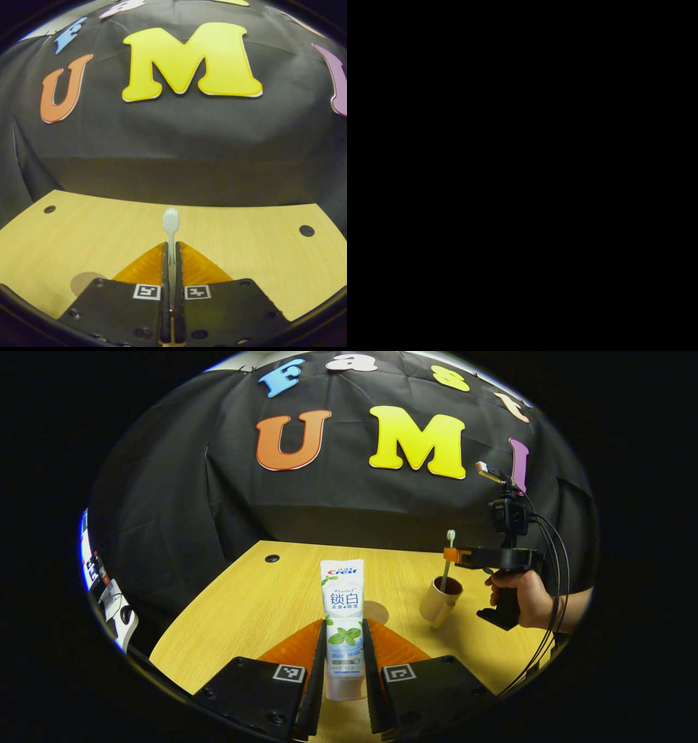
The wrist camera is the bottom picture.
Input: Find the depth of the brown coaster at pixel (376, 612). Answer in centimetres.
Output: Approx. 33.0 centimetres
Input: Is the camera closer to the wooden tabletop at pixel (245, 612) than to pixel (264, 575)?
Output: Yes
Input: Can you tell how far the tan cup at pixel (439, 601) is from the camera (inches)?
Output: Approx. 10.7 inches
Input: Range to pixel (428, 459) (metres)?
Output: Approx. 0.440 metres
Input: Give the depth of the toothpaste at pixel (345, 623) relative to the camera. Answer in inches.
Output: Approx. 4.9 inches
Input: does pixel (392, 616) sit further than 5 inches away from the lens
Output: Yes
